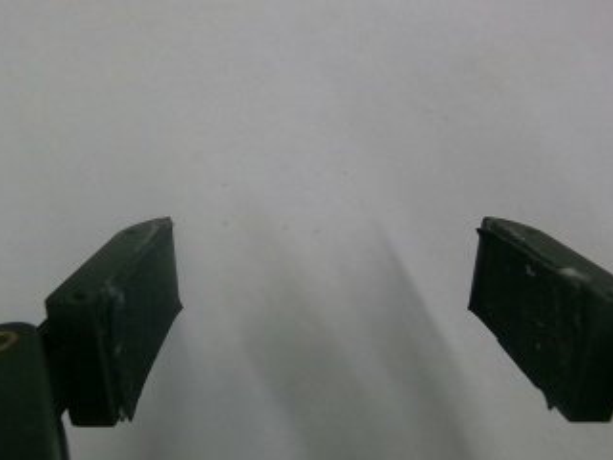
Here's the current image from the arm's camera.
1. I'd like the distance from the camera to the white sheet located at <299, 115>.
15.0cm
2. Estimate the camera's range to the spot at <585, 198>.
14.6cm
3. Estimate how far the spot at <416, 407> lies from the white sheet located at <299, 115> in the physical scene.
10.3cm
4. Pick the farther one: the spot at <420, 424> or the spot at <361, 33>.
the spot at <361, 33>
